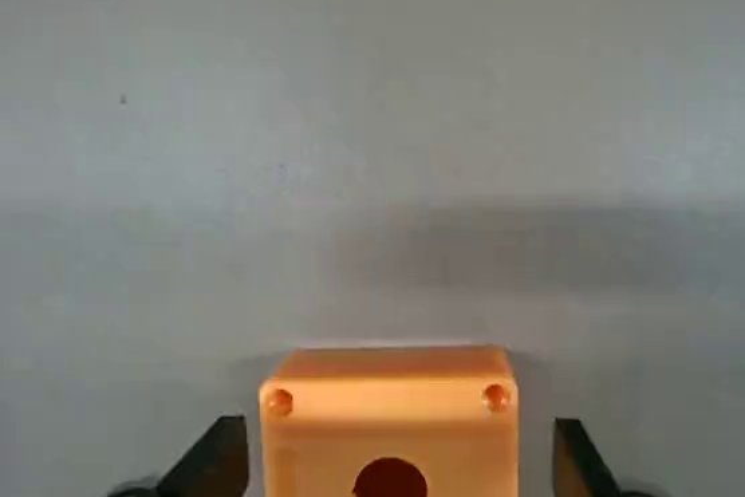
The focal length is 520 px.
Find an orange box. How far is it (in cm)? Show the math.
Pixel: (389, 458)
Edge pixels: (264, 459), (516, 459)
Apparent size = 516 - 264 = 252 px
True size ≈ 7.6 cm
Depth = focal length · true size / apparent size = 520 · 7.6 / 252 = 15.7 cm
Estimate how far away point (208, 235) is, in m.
0.179
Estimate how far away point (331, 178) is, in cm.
17.8
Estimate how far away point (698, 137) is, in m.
0.179
